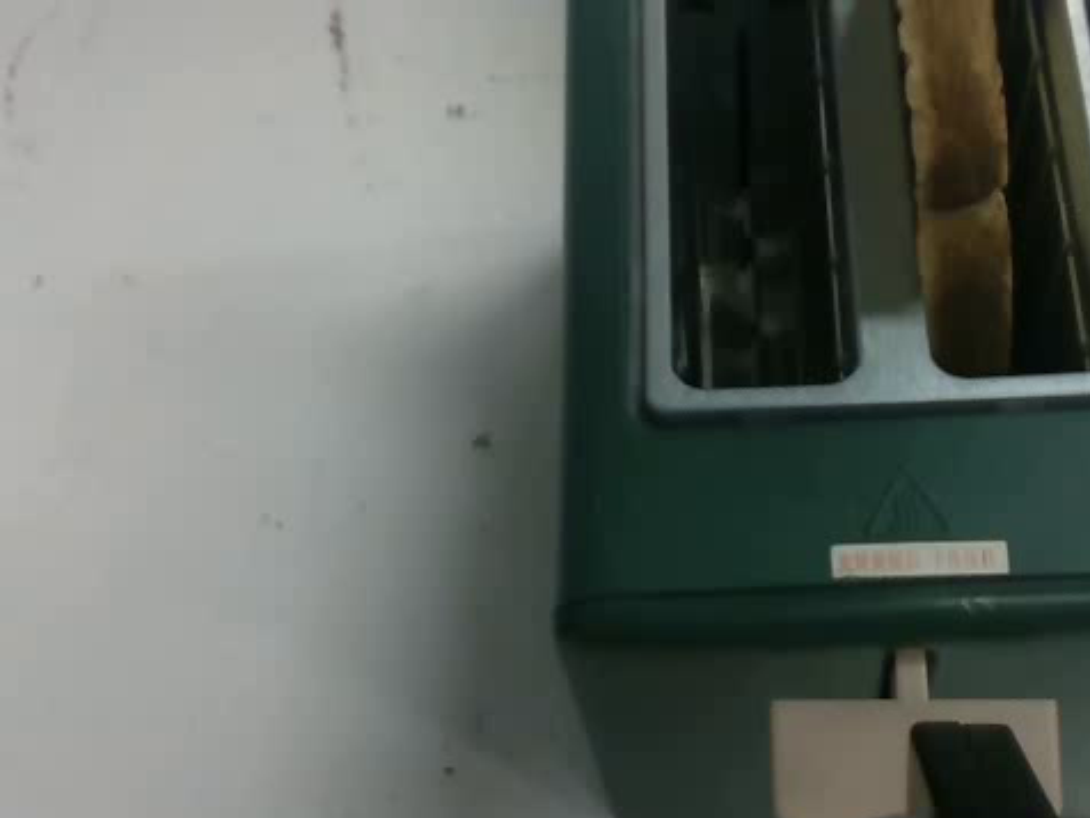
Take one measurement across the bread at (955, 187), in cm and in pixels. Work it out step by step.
Actual span ≈ 1.6 cm
Opposite edges: (913, 191), (1009, 183)
Span in the image = √((1009 − 913)² + (191 − 183)²) = 96 px
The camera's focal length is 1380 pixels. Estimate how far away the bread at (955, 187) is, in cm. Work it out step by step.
Depth = focal length × actual span / span in the image = 1380 × 1.6 / 96 = 23.0 cm
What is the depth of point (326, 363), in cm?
45.1
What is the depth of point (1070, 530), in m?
0.239
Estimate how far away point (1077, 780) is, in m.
0.329
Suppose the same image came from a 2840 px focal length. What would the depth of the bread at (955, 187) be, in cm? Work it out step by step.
Depth = focal length × actual span / span in the image = 2840 × 1.6 / 96 = 47.3 cm
